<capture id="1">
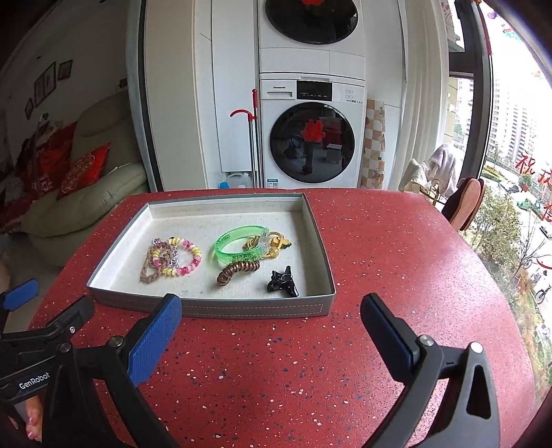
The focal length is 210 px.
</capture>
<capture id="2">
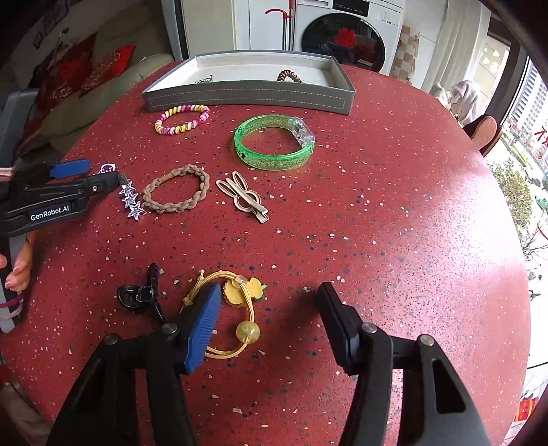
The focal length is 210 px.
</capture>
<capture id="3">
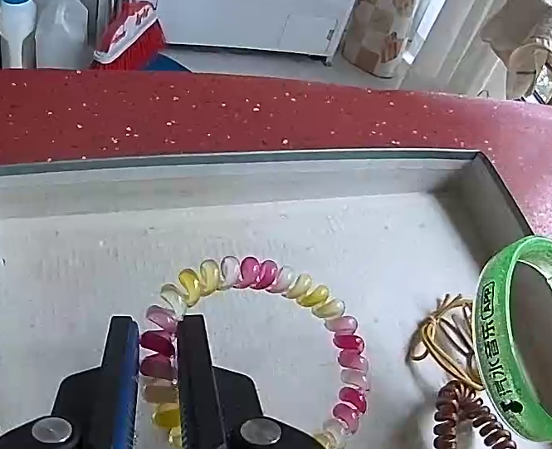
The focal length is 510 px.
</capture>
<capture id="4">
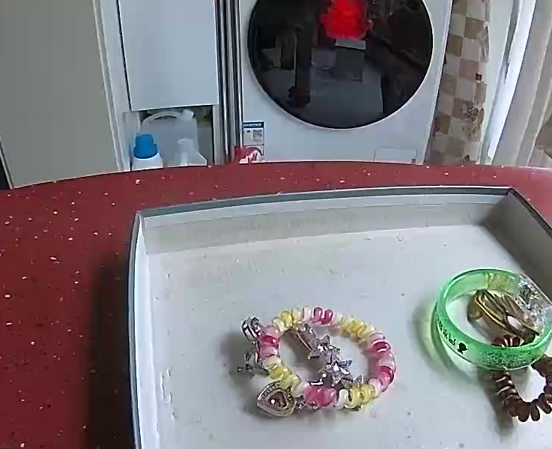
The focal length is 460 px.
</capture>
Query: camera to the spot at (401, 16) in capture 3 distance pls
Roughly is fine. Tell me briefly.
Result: Roughly 52in from the viewpoint.
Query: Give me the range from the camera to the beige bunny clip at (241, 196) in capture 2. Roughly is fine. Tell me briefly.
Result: I'd estimate 6in.
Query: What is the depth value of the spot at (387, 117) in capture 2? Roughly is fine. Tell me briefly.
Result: The camera is 9in from the spot at (387, 117) in capture 2.
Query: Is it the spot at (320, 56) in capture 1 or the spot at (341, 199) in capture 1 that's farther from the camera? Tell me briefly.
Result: Farther: the spot at (320, 56) in capture 1
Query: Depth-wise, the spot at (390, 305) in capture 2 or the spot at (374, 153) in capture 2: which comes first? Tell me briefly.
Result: The spot at (390, 305) in capture 2 is nearer.
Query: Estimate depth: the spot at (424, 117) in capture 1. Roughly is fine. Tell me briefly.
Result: About 29in.
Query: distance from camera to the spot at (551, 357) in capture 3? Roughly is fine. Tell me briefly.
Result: Around 10in.
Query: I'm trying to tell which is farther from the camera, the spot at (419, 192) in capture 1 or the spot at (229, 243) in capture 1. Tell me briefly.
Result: The spot at (419, 192) in capture 1 is further.
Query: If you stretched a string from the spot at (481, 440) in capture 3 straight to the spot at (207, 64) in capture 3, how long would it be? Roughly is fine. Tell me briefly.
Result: About 46in, straight-line.
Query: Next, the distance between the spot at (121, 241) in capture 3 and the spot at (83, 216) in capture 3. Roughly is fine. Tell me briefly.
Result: About 1in.
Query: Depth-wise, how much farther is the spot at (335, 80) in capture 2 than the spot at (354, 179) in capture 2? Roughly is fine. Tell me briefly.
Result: It's 4in deeper.
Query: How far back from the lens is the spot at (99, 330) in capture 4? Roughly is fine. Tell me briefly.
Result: About 10in.
